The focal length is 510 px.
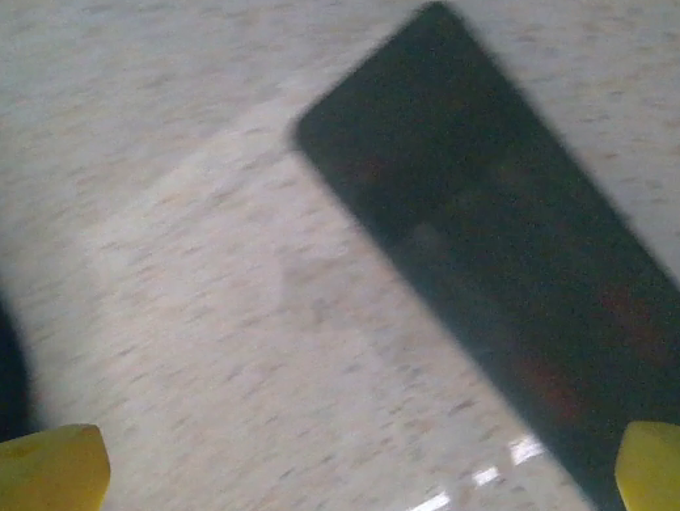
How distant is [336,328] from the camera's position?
0.647 feet

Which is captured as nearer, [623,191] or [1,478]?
[1,478]

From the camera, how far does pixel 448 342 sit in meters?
0.193

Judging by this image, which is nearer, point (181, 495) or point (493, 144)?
point (493, 144)

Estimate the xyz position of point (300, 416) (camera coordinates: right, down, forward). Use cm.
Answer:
(-1.5, 6.3, 20.2)

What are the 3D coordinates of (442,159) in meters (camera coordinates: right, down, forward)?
(0.032, -0.030, 0.162)

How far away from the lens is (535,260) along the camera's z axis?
0.161 meters

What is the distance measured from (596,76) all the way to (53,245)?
21.5 centimetres

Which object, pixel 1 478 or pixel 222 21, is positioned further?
pixel 222 21

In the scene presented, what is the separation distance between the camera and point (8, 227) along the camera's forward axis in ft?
0.680

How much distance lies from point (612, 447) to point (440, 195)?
0.101 m

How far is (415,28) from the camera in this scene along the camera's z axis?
159mm

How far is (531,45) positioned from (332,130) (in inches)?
3.10

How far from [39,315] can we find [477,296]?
0.173 m

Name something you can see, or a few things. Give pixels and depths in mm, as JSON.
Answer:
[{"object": "flat black bar", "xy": [535, 320], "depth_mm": 164}]

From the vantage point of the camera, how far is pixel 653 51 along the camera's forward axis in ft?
0.573

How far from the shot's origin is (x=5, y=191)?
0.675 ft

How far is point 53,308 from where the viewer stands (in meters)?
0.209
